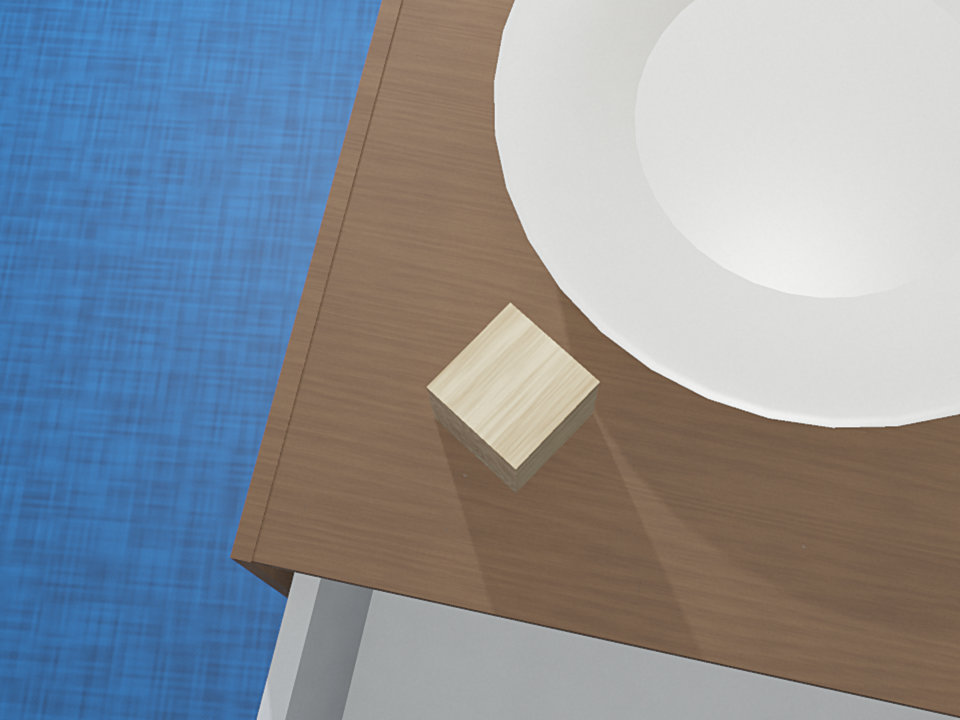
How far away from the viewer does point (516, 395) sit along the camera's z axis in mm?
337

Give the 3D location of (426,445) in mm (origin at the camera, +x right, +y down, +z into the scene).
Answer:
(-15, 24, 366)

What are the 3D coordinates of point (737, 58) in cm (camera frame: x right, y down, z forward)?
(7.7, -9.0, 39.4)

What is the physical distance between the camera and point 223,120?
0.764 m

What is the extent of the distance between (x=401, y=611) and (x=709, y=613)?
0.611 ft

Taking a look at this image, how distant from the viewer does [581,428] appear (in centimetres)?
36.6

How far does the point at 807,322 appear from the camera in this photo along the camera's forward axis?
1.197 feet

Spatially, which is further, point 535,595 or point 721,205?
point 721,205

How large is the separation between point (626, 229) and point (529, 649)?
199 millimetres

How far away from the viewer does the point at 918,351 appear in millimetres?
357

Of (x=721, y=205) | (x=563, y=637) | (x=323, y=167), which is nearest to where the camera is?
(x=721, y=205)

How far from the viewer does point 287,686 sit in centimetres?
38.5

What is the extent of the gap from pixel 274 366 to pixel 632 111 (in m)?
0.374

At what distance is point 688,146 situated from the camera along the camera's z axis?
1.265 ft

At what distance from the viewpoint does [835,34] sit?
1.296 feet

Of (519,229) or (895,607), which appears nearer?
(895,607)

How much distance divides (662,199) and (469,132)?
0.061 metres

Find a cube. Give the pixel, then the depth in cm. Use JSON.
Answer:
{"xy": [513, 397], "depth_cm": 33.7}
